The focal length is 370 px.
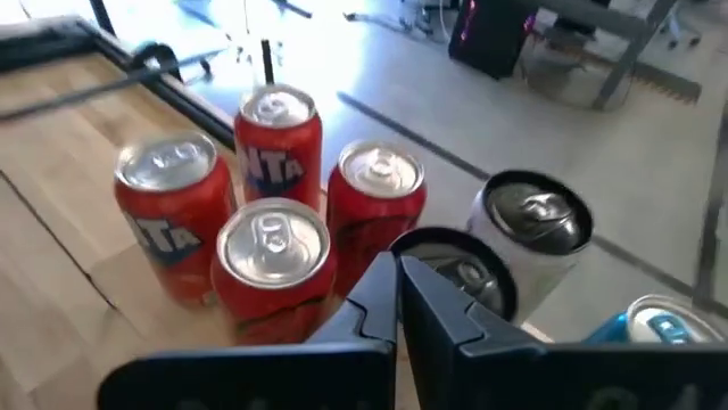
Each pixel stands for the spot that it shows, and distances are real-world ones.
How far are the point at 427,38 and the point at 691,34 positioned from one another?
2972 millimetres

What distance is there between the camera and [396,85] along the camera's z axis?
2465 millimetres

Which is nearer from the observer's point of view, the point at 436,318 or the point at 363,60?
the point at 436,318

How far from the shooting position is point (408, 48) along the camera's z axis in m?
2.901

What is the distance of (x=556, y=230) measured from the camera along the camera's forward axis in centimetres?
17.1

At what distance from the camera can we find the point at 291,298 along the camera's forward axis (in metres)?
0.172

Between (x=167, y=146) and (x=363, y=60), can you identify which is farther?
(x=363, y=60)

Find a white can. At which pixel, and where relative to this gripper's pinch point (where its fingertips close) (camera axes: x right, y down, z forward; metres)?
[535,222], offset (0.067, -0.011, 0.064)

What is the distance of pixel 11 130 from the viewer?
1.481 ft

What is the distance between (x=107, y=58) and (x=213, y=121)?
268mm

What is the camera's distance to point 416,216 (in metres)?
0.236

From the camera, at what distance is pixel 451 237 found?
0.517 feet

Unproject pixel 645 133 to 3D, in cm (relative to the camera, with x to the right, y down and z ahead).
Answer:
(185.8, -48.8, 247.4)

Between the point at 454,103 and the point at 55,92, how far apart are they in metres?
2.196

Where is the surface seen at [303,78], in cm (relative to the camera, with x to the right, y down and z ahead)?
(-43.9, -82.8, 238.6)

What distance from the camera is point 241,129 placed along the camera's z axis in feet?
0.844

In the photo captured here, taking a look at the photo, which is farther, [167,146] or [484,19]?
[484,19]

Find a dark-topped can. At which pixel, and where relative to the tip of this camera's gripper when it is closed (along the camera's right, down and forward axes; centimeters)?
[461,271], offset (2.6, 0.8, 3.9)

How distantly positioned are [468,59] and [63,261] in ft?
9.605
